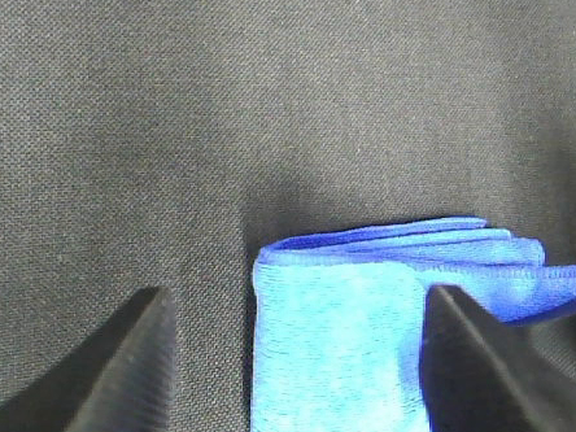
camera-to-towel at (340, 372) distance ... 289 mm
